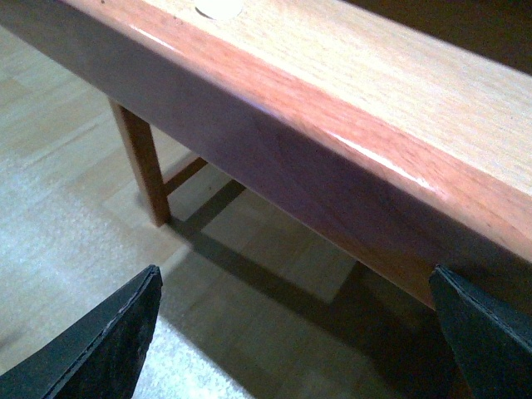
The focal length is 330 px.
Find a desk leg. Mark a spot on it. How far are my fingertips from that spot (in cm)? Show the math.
Where the fingertips would meet: pixel (292, 277), depth ≈ 10.0 cm
Desk leg: pixel (135, 130), depth ≈ 62.2 cm
Ahead = object depth − fingertip depth = 62.2 − 10.0 = 52.2 cm
Right of the fingertips ≈ -25.4 cm
Down from the fingertips ≈ -16.0 cm
Straight-line distance = √(ahead² + right² + down²) = √(52.2² + (-25.4)² + (-16.0)²) = 60.2 cm
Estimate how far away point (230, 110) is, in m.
0.113
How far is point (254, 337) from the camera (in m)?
0.722
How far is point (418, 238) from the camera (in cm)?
9.8
